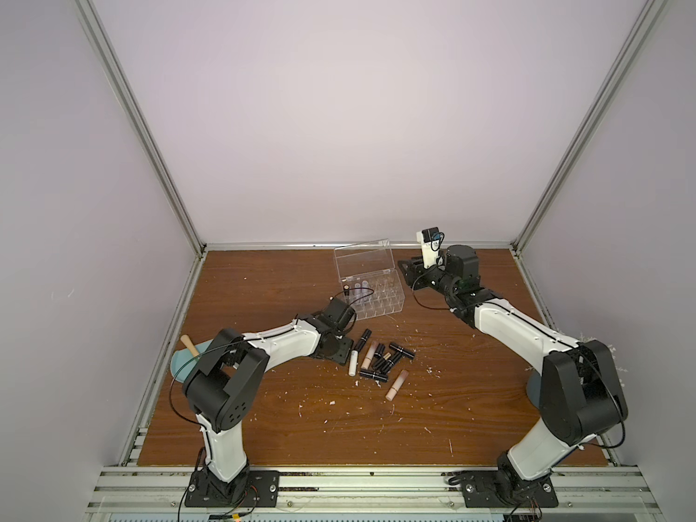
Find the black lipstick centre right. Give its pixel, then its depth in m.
(385, 369), 0.917 m
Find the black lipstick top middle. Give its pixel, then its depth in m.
(367, 334), 0.987 m
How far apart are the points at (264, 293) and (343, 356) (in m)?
0.39
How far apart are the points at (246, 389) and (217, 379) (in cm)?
5.5
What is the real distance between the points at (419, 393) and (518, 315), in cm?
39.8
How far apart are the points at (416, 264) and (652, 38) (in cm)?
70.7
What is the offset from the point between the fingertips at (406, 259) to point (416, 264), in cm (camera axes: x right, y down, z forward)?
0.2, 1.7, -10.4
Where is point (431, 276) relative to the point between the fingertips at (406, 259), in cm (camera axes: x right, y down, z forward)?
3.5, 4.6, -11.6
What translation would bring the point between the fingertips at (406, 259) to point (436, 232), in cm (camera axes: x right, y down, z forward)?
4.6, -5.6, -11.8
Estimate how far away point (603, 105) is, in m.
0.85
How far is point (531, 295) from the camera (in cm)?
112.9
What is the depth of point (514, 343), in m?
0.57
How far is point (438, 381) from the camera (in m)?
0.91
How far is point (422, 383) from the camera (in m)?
0.91
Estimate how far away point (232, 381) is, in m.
0.49
